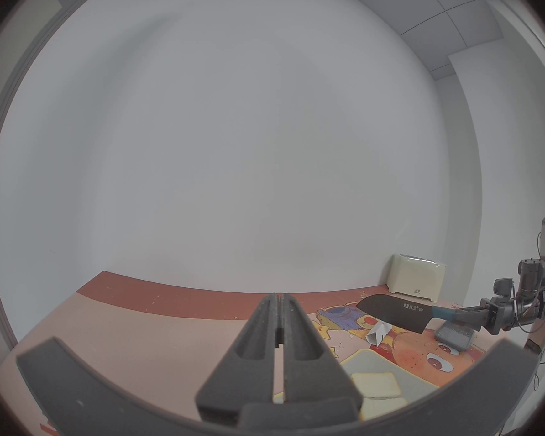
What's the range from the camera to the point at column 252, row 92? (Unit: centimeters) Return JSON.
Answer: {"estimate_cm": 38.2}
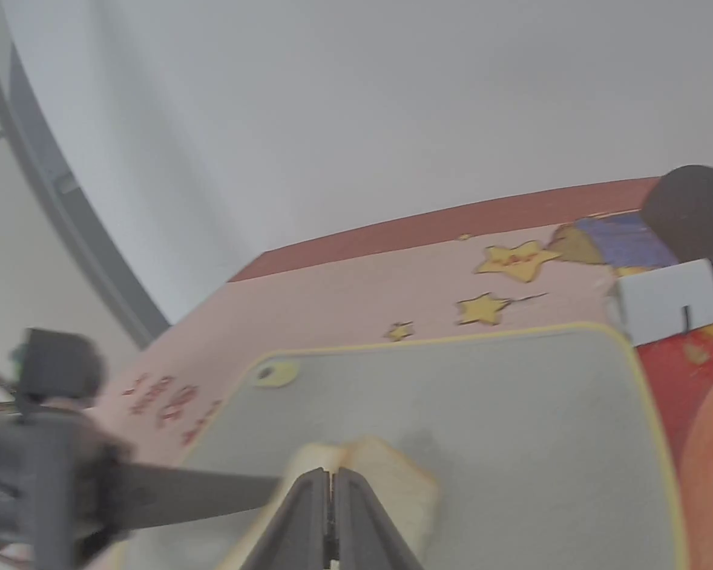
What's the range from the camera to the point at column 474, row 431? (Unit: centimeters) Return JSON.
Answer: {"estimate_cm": 15.4}
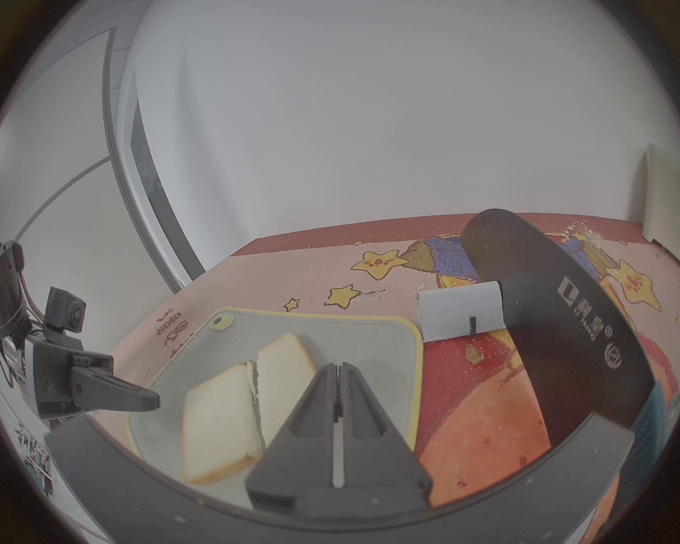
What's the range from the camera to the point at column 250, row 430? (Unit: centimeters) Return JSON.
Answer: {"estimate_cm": 7.7}
